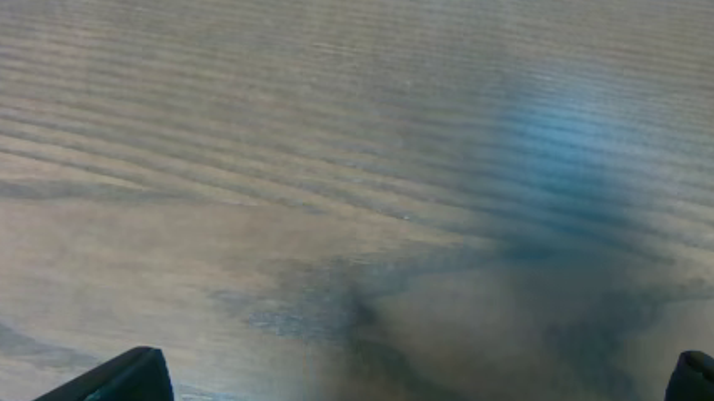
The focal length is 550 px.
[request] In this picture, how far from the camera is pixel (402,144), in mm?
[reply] 220mm
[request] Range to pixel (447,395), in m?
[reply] 0.180m
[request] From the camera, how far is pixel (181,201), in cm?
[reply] 21.7cm
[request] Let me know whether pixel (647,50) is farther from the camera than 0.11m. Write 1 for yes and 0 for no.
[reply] 1
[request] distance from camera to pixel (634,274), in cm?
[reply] 18.9cm
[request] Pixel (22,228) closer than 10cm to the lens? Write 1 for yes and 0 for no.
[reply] 0
